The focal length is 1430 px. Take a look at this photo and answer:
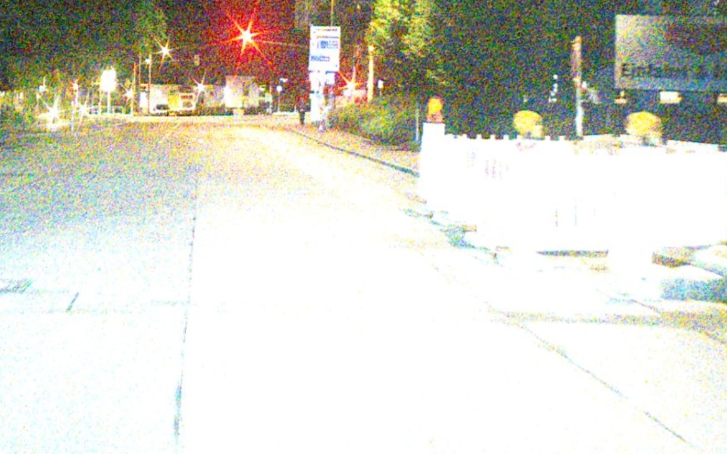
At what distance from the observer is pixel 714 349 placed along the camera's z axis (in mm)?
10026

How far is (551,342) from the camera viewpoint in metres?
9.97

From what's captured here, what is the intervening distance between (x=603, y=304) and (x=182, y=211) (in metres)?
9.26

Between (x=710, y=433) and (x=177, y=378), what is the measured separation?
9.42 feet

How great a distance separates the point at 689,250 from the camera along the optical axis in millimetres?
15473

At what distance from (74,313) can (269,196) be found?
44.2ft

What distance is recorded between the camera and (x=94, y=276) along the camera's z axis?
1254 centimetres

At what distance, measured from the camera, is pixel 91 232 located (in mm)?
16699

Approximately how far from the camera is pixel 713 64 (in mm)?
29064

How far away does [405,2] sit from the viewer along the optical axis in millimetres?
49441

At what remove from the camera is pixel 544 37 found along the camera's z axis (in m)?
35.7

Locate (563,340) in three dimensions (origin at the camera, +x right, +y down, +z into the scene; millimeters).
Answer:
(1352, 730, 10087)

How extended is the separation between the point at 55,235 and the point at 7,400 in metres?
8.68

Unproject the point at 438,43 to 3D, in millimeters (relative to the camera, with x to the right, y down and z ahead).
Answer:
(2133, -4992, 41081)

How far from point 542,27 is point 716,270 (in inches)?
936

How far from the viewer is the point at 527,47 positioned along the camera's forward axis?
36.1 metres

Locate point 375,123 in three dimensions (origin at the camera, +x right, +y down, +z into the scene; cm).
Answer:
(54, -464, 6716)
